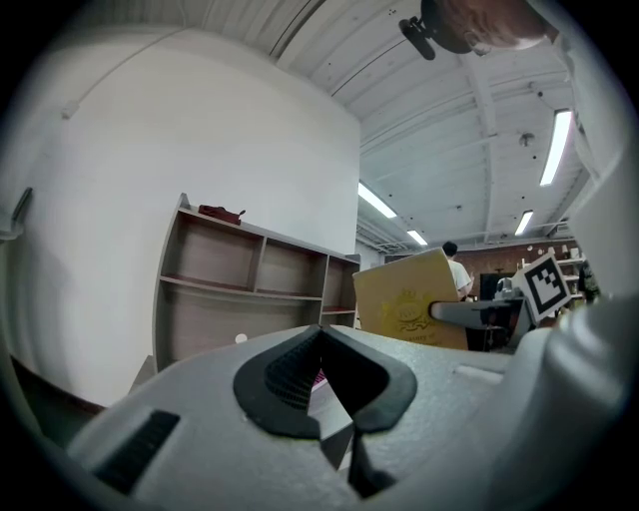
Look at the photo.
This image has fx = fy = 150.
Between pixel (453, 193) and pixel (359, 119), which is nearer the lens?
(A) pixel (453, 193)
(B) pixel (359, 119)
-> B
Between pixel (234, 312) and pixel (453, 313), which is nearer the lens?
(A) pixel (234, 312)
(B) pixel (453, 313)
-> B
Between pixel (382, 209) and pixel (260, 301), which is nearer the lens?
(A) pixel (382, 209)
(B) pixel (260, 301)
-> B
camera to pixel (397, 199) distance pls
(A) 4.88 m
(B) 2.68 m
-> B
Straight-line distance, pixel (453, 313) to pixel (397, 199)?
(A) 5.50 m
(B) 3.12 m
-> B
